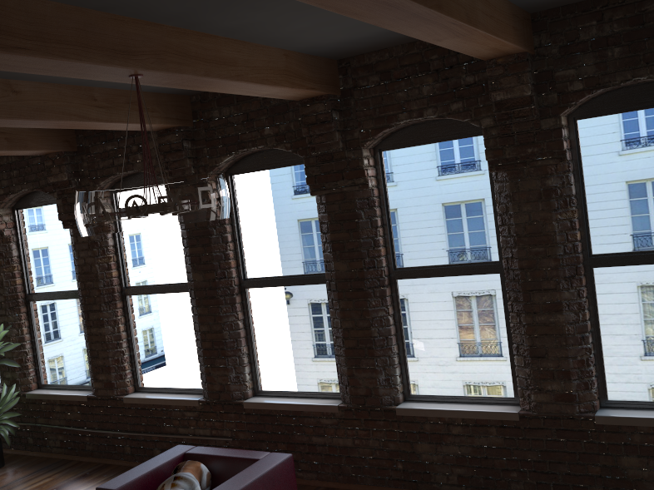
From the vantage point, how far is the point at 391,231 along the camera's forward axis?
5.78 metres

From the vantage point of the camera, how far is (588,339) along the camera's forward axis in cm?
502

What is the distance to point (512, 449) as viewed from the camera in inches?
209

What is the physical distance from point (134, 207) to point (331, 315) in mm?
2769

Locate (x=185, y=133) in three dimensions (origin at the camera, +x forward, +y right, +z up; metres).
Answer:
(6.26, -1.21, 0.95)

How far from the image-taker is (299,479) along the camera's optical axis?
6.26m

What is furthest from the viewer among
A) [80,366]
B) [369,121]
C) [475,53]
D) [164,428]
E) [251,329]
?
[80,366]

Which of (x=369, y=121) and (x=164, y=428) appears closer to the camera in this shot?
(x=369, y=121)

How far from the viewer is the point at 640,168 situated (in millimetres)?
4851

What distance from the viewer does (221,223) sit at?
6.44 metres

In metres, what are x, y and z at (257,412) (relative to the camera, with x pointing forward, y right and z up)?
(6.40, -0.60, -1.45)

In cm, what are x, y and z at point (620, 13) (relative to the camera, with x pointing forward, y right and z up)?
(458, 182, 144)

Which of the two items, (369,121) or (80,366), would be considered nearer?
(369,121)

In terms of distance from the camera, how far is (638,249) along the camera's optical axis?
491cm

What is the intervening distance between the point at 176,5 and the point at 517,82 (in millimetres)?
2291

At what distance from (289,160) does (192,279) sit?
4.68 ft

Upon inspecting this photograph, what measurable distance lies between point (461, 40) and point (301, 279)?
2739mm

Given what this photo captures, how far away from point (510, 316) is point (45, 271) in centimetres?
505

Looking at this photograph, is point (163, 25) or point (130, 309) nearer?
point (163, 25)

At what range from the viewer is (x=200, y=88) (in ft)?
14.8

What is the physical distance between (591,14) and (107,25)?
9.77 feet

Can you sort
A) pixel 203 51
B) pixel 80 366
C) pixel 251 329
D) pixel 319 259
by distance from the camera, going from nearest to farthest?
1. pixel 203 51
2. pixel 319 259
3. pixel 251 329
4. pixel 80 366

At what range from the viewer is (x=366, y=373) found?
5.82 meters
